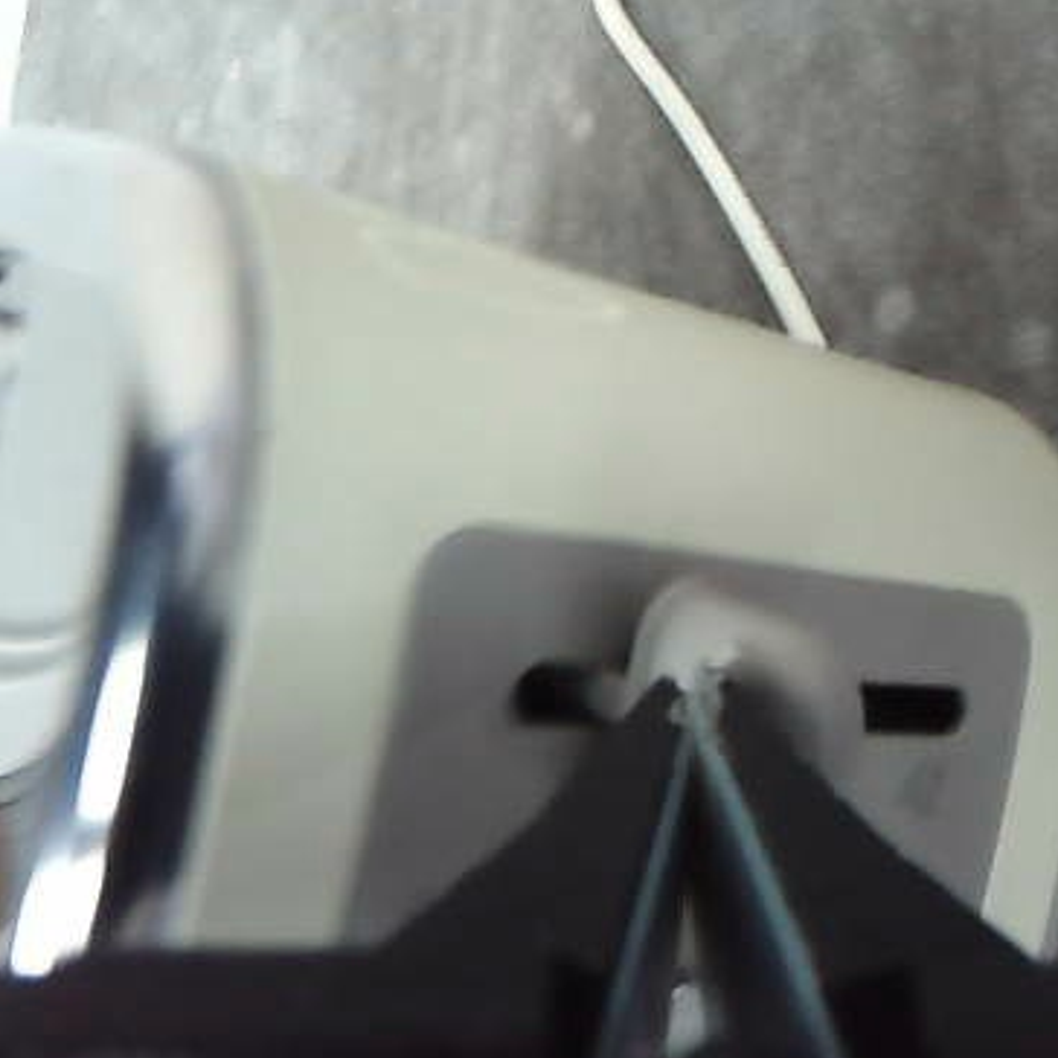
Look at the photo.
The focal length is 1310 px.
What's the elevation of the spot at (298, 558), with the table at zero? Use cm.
Approximately 16.8 centimeters.
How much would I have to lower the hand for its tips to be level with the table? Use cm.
Approximately 13.2 centimeters.
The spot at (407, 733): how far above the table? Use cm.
Approximately 15.3 centimeters.
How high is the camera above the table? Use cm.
Approximately 22.4 centimeters.
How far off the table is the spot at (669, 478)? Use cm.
Approximately 12.3 centimeters.
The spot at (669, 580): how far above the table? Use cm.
Approximately 12.2 centimeters.
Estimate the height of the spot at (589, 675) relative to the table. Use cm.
Approximately 13.2 centimeters.
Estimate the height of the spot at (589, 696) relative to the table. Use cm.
Approximately 13.2 centimeters.
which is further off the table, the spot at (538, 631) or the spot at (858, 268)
The spot at (538, 631).
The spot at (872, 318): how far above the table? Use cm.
Approximately 0.0 centimeters.
